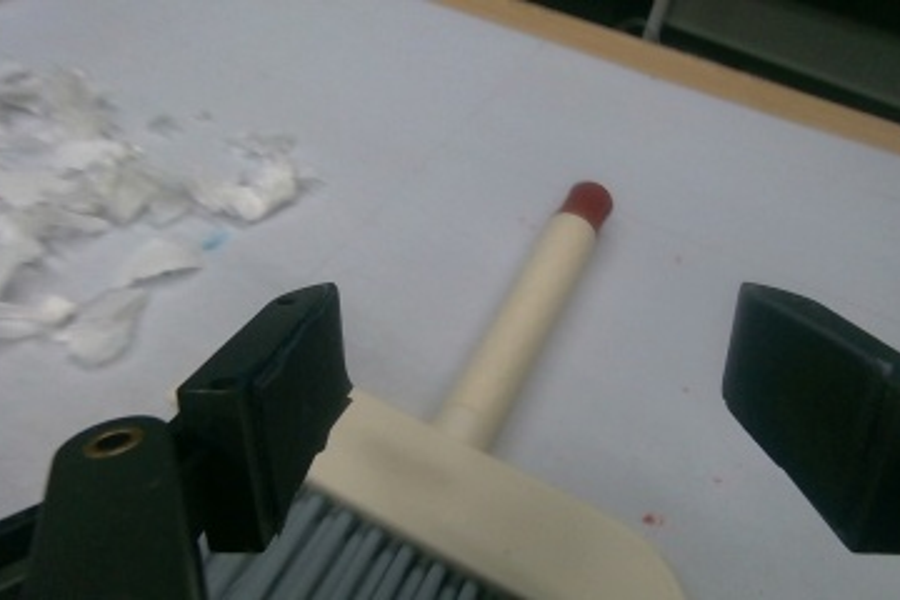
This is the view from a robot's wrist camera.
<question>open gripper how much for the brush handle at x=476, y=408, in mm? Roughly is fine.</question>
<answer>21 mm</answer>
